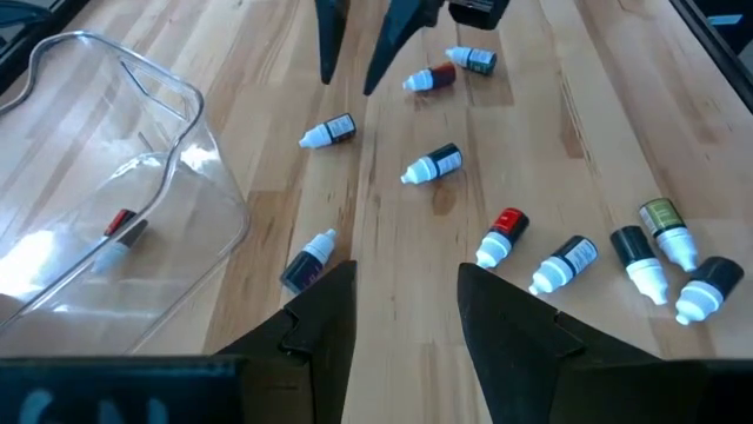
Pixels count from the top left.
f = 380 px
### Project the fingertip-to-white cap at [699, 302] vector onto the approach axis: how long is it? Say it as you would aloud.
nine centimetres

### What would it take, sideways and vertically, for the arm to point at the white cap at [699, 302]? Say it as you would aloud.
right: seventeen centimetres / down: six centimetres

